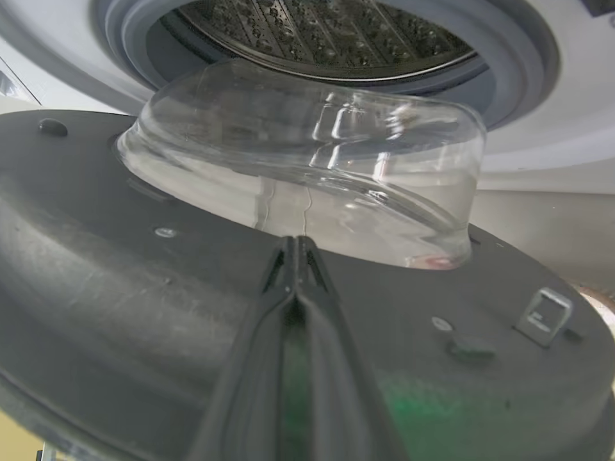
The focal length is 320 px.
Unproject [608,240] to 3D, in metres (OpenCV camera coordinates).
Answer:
(0.452, 0.015, 0.482)

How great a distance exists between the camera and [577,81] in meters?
0.196

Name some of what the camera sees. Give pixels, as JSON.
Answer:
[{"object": "glass bowl", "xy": [298, 161]}, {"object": "steel drum", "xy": [330, 32]}, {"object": "door latch", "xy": [545, 313]}]

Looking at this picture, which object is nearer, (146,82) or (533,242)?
(146,82)

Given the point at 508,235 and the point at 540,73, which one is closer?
the point at 540,73

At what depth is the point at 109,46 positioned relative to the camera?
23.4cm

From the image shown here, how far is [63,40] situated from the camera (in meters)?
0.229

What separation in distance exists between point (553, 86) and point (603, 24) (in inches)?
2.77

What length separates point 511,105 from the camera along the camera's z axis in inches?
9.56

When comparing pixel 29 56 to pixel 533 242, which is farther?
pixel 533 242

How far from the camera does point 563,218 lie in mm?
530

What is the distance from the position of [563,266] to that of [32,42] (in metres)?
0.738

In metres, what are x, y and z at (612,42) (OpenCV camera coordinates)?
(0.150, -0.092, 0.153)

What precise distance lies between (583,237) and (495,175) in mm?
191

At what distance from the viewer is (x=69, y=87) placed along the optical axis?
0.980ft

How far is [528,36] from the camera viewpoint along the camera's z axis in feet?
0.543

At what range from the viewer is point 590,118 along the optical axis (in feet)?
0.776

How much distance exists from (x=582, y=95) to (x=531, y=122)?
0.178 ft
